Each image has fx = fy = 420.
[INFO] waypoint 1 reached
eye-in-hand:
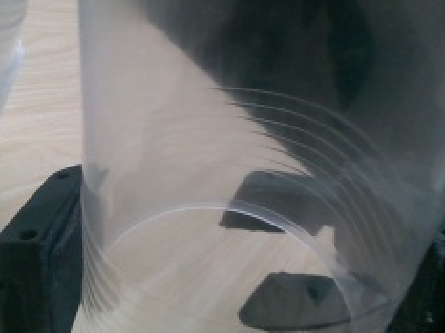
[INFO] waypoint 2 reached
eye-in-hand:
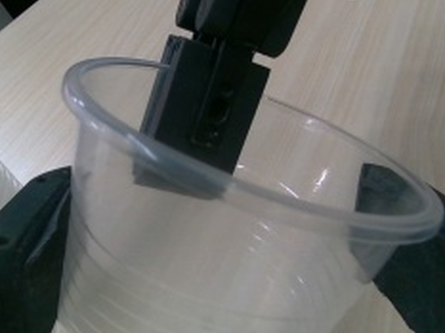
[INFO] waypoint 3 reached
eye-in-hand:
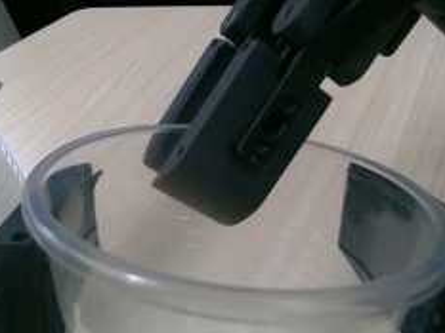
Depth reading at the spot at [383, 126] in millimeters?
279
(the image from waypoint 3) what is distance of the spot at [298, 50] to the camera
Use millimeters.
86
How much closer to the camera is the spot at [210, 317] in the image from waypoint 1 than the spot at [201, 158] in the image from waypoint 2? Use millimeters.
34
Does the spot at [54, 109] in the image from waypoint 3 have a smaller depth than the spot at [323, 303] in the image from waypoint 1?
no
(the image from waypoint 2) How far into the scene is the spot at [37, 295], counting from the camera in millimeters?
70
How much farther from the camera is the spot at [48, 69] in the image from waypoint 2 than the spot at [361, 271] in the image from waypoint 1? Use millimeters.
318
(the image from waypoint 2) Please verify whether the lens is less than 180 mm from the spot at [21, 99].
no
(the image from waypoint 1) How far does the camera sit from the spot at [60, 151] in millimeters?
267
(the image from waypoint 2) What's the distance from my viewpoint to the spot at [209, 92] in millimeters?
96
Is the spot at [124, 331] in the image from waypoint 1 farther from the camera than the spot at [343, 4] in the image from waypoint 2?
no
